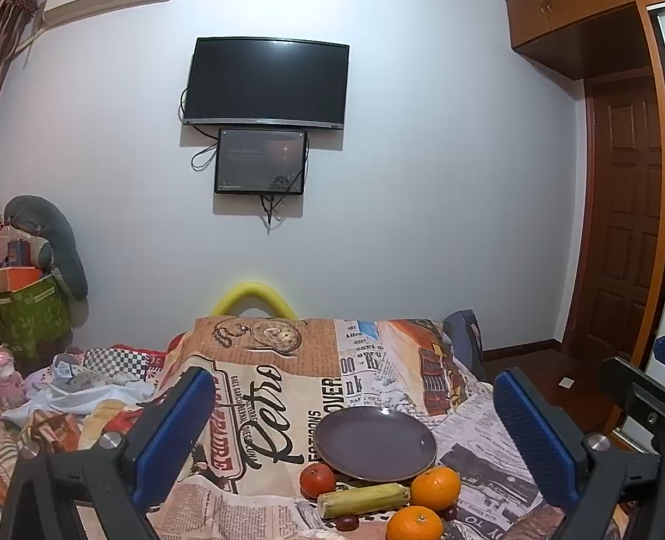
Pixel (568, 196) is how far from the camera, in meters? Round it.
Around 1.8 m.
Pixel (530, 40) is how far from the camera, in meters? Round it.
Around 1.4 m.
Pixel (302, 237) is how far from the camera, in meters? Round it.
Around 1.6 m.
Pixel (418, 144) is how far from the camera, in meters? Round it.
Around 1.6 m.
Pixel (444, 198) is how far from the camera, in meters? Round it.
Around 1.7 m.
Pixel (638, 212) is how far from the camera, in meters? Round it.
Around 1.3 m.
